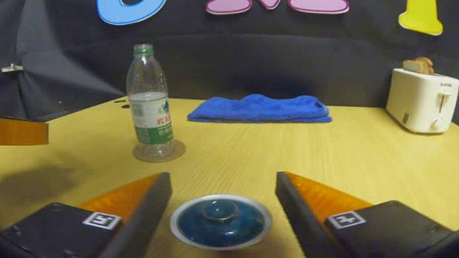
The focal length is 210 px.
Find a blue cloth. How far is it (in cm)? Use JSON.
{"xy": [259, 109], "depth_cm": 55.8}
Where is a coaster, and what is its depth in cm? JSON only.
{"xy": [179, 150], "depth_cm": 39.2}
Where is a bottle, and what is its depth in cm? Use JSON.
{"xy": [147, 90], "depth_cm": 33.2}
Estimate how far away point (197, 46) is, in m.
0.62
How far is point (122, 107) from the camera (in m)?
0.68
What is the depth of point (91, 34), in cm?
68.0
